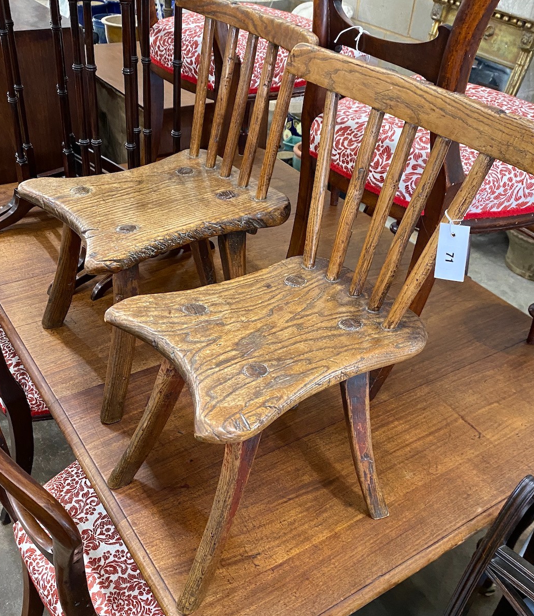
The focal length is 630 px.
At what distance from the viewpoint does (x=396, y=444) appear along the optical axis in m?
1.28

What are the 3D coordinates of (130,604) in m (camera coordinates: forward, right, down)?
(1.09, -0.23, 0.51)

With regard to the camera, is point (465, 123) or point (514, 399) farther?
point (514, 399)

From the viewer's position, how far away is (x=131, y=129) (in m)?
1.68

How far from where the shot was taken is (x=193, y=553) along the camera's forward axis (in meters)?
1.03

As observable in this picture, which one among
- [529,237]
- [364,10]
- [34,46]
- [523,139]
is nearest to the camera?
[523,139]

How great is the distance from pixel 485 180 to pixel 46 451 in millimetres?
1426

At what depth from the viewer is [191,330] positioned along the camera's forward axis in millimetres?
1022

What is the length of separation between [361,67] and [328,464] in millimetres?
731

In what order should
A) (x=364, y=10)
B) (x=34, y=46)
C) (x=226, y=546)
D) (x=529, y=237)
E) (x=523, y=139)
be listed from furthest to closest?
(x=364, y=10)
(x=529, y=237)
(x=34, y=46)
(x=226, y=546)
(x=523, y=139)

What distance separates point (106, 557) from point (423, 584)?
2.85 ft

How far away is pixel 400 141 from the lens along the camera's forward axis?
1028 mm

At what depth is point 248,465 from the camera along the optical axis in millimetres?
907

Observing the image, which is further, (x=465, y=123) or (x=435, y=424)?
(x=435, y=424)

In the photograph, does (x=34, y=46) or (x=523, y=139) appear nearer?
(x=523, y=139)

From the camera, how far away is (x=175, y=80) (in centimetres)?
170

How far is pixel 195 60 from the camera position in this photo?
1805 mm

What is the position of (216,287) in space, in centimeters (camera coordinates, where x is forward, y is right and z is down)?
(115, -9, -4)

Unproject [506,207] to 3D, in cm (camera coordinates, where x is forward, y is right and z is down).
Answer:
(127, 49, -21)

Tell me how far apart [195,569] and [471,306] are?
1.11 metres

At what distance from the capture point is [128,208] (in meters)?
1.32

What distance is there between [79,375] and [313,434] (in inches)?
20.4

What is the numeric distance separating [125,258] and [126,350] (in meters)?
0.17
